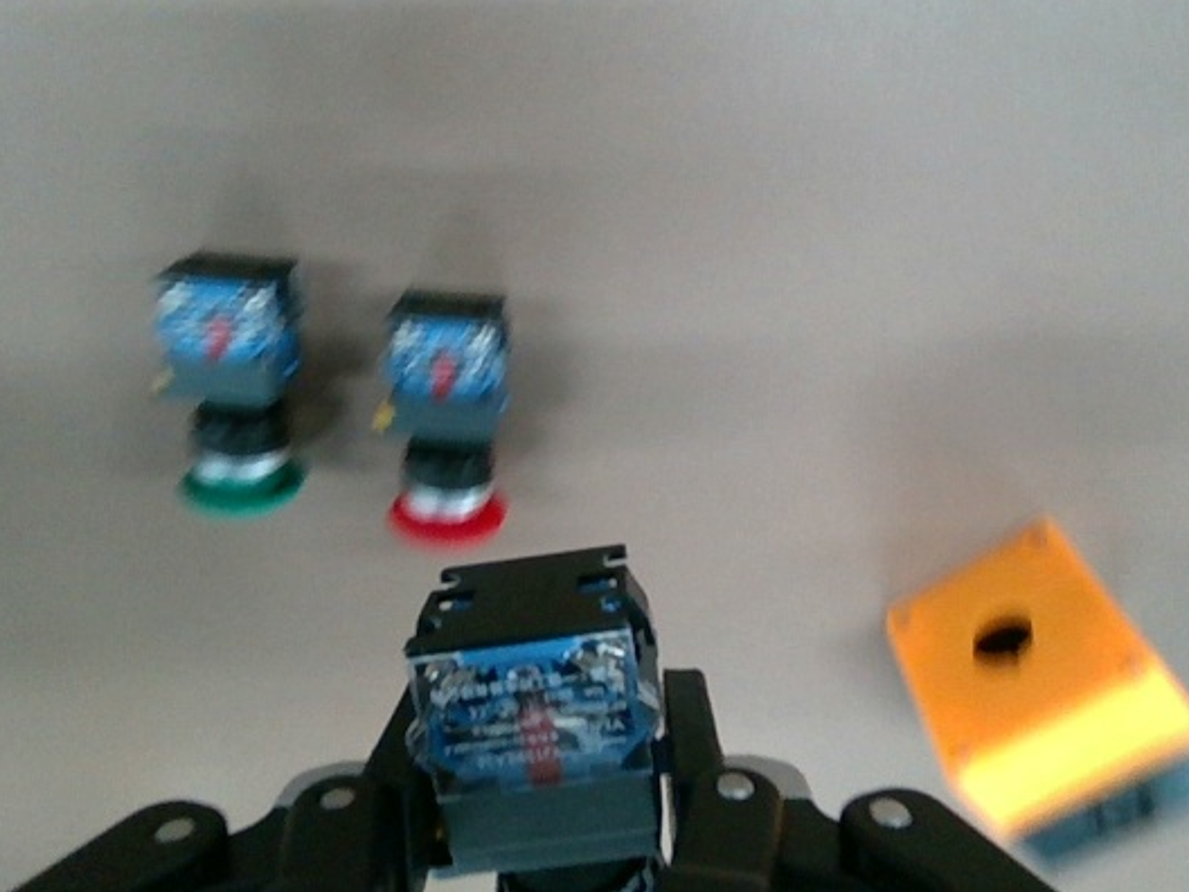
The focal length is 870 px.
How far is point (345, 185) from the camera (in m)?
0.265
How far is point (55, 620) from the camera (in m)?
0.345
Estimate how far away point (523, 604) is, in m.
0.137
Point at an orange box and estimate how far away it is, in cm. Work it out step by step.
Position in the image: (1050, 710)
Endpoints: (943, 774), (1151, 647)
Size in pixels = sqrt((1151 - 943)^2 + (774 - 647)^2) = 244 px
Physical size: about 7.4 cm
Depth = focal length * physical size / size in pixels = 870 * 7.4 / 244 = 26.4 cm
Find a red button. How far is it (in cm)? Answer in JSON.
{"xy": [442, 406], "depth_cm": 27.0}
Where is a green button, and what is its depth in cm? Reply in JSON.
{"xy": [228, 384], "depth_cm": 26.7}
